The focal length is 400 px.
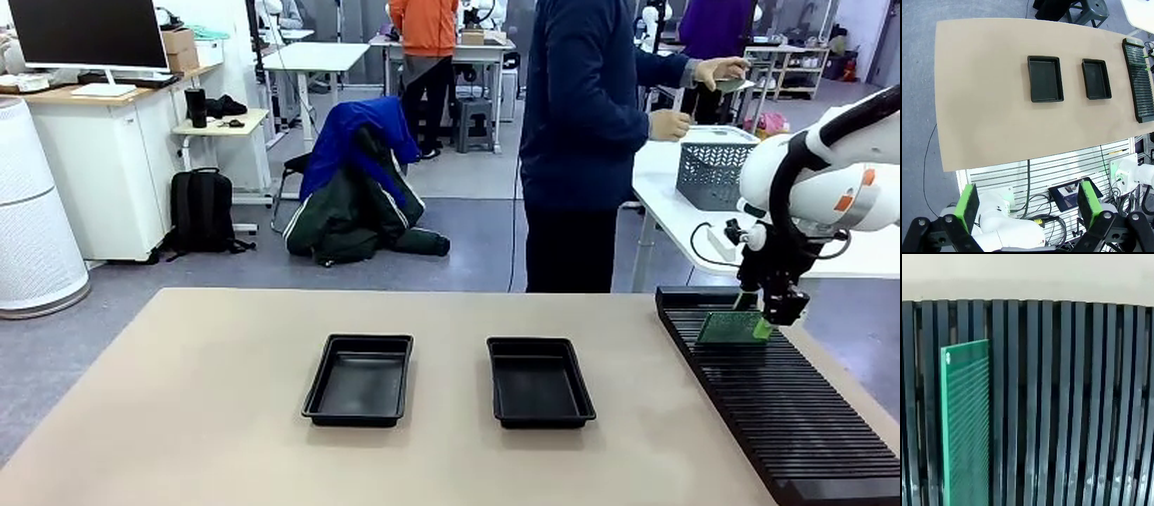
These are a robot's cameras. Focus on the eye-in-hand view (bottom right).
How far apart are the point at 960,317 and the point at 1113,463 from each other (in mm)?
106

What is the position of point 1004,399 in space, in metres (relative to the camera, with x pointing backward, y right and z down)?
(-0.185, -0.011, 0.009)

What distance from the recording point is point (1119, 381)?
0.642 ft

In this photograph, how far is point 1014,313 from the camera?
0.178 meters

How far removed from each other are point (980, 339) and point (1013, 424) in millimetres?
42

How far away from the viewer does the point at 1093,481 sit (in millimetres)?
196

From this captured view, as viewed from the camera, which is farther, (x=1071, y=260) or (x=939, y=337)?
(x=1071, y=260)

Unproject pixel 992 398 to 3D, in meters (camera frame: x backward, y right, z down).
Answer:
(-0.184, -0.017, 0.008)

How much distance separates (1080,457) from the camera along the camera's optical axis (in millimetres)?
197

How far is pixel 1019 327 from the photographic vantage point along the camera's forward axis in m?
0.182

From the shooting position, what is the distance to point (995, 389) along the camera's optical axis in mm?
181

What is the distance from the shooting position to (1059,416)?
188 millimetres

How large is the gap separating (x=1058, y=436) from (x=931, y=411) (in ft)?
0.204

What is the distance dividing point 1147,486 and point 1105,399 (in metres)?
0.056

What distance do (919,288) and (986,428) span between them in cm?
7.7

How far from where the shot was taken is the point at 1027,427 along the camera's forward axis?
0.186 meters

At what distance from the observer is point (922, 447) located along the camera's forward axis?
0.599 ft

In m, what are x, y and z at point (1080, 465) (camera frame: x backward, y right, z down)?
(-0.198, 0.027, 0.043)

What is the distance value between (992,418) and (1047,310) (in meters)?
0.056

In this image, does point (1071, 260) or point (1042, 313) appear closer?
point (1042, 313)
